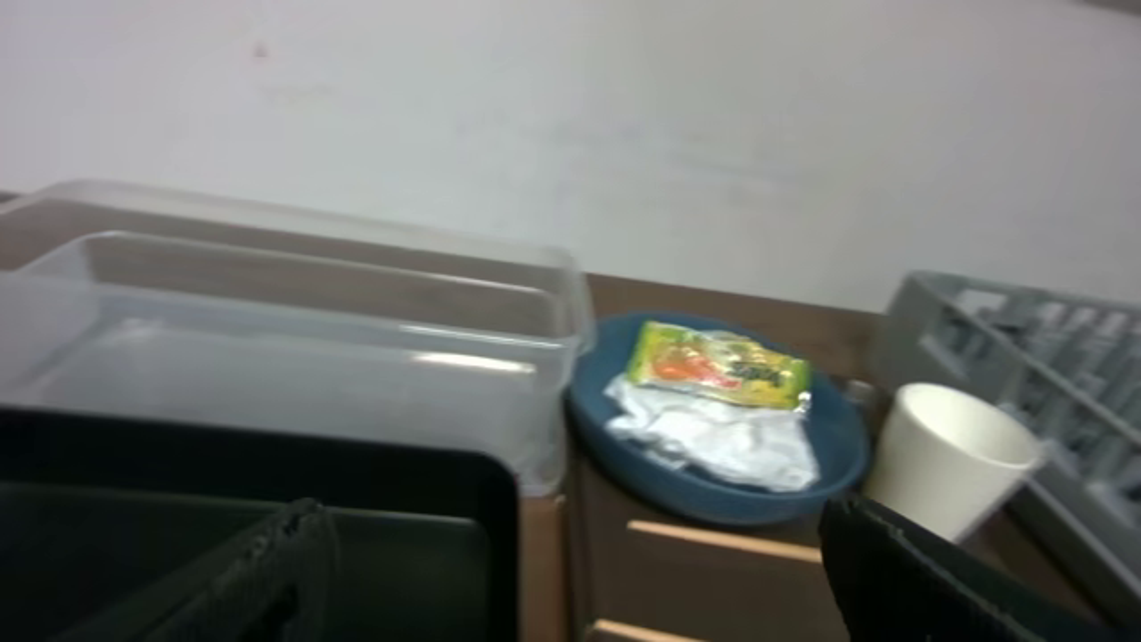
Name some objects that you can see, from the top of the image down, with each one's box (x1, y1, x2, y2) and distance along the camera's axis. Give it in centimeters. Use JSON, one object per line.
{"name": "clear plastic container", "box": [0, 218, 592, 496], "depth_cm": 29.0}
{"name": "gray dish rack", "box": [870, 273, 1141, 624], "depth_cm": 60.8}
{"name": "blue plate", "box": [569, 312, 868, 526], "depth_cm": 39.5}
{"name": "yellow snack packet", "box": [628, 321, 811, 408], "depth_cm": 45.4}
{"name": "white crumpled cloth", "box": [606, 374, 818, 492], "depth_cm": 38.0}
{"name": "white cup", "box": [863, 383, 1043, 542], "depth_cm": 32.3}
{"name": "black plastic bin", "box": [0, 408, 519, 642], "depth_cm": 27.6}
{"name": "wooden chopstick", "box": [628, 521, 822, 564], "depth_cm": 33.8}

